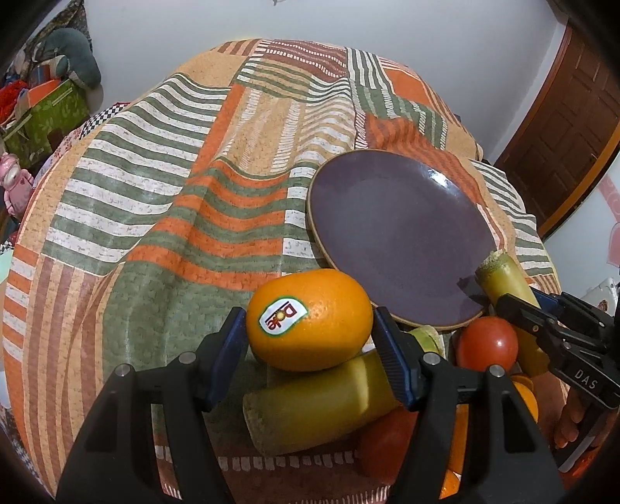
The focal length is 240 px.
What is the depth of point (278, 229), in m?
0.170
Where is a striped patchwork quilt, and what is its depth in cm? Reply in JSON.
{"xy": [155, 228], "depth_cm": 13.9}
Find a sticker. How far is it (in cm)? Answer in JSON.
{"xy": [285, 312], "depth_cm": 9.1}
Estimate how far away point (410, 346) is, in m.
0.082
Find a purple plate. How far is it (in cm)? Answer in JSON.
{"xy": [388, 219], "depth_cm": 19.8}
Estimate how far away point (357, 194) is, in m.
0.202
